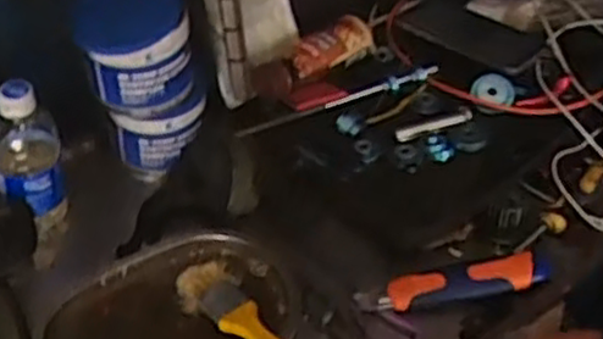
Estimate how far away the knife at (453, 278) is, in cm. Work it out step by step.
Opposite edges: (358, 304), (552, 264)
Physical size across the line of sight ≈ 17.0 cm
Size in the image = √((552 - 358)² + (304 - 264)²) = 198 px
Focal length ≈ 840 px
Depth = focal length · physical size / size in the image = 840 · 17.0 / 198 = 72.1 cm
